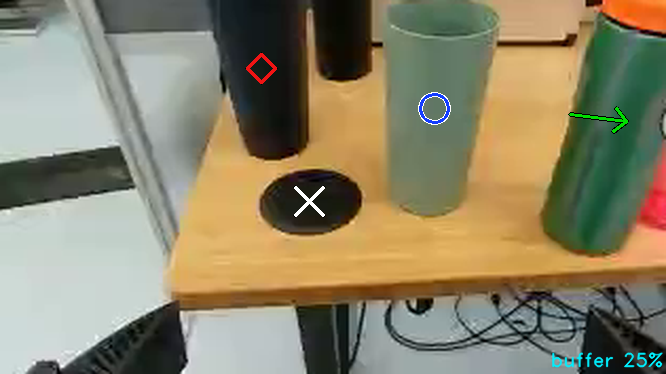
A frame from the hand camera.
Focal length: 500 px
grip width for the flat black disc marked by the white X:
9.2 centimetres.
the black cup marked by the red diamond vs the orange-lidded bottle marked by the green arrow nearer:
The orange-lidded bottle.
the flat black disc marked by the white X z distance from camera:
46.0 centimetres.
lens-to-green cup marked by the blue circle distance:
37.3 centimetres.
